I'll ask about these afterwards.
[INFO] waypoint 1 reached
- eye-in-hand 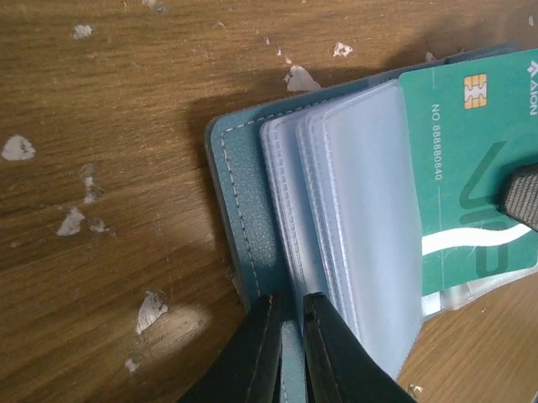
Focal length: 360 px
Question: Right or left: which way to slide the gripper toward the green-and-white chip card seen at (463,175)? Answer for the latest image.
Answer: Right, judging by the image.

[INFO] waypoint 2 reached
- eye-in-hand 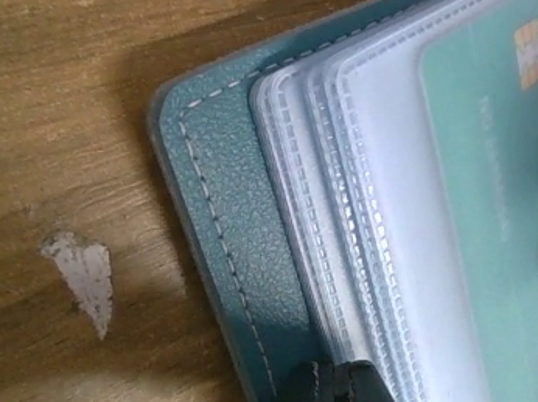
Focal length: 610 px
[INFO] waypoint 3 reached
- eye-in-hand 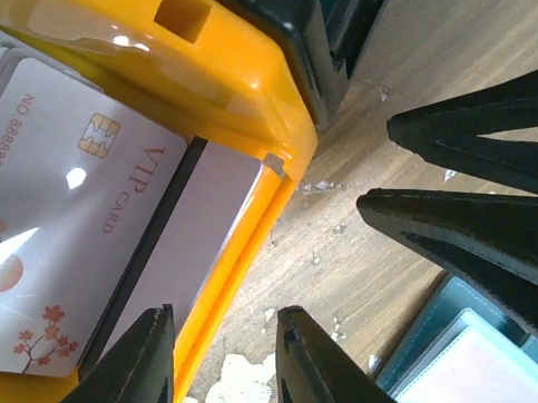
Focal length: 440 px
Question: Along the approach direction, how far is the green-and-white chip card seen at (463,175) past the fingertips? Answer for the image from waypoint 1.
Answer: 1.8 inches or so.

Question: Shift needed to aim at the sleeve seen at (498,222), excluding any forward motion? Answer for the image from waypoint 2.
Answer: Approximately 1.1 inches right and 0.8 inches up.

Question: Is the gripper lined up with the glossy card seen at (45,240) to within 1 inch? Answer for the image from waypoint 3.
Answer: no

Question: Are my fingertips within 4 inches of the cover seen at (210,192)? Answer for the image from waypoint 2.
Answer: yes

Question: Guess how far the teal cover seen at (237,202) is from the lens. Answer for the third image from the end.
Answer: Estimated at 3.3 inches.

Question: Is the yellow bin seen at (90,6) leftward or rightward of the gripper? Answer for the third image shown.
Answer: Left, judging by the image.

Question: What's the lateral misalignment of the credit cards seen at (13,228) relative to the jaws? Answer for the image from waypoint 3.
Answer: Roughly 2.2 inches left for the credit cards seen at (13,228).

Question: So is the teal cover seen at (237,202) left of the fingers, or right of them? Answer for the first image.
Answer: Hmm, left.

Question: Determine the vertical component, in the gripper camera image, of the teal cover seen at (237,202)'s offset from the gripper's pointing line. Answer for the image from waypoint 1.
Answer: 1.3 inches up relative to the gripper axis.

